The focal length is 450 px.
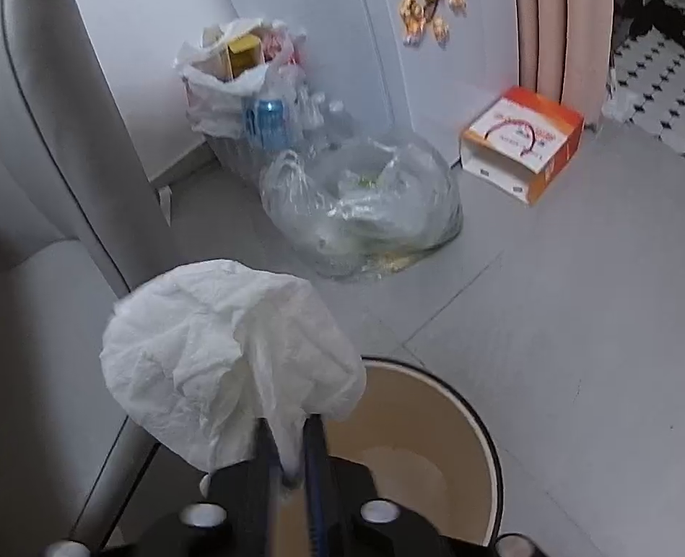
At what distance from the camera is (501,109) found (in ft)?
3.221

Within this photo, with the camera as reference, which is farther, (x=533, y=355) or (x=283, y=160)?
(x=283, y=160)

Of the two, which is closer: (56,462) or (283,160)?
(56,462)

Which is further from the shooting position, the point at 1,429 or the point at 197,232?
the point at 197,232

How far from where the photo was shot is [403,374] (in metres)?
0.364

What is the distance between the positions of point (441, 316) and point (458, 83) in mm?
494

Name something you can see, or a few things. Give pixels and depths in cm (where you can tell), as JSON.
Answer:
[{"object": "orange-and-white carton", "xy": [523, 144], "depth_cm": 90.4}, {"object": "crumpled white tissue", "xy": [224, 354], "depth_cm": 11.2}, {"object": "round waste bin", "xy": [433, 455]}]

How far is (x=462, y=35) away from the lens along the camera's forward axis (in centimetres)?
79.0

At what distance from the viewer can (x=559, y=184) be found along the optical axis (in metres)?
0.964

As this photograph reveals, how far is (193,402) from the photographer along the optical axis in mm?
115

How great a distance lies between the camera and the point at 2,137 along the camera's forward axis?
41.2 centimetres

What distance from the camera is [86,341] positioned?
1.399ft

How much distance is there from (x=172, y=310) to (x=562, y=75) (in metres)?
1.137

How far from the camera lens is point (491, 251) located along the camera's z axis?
0.901 m

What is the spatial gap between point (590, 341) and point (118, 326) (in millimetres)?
837

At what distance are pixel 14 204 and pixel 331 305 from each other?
24.43 inches

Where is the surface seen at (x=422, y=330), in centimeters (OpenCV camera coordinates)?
(15.4, 9.7, 83.6)

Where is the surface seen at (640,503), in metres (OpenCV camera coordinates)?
(0.540, 0.366, 0.570)
